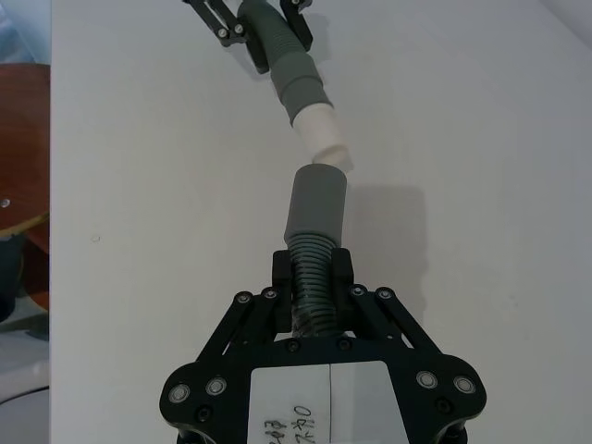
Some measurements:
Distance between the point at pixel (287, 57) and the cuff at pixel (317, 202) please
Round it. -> 4 inches
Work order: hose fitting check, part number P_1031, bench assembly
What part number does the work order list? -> Part number P_1031
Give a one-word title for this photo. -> Alignment
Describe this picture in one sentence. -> Two black grippers hold grey tube-like parts end to end above a pale surface, one of them ribbed and the other with a white tip.
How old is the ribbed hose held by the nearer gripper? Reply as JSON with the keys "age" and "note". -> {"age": null, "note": "The photo does not show how old the hose is."}
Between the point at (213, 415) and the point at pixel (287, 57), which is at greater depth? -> the point at pixel (287, 57)
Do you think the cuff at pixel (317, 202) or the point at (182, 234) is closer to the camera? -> the cuff at pixel (317, 202)
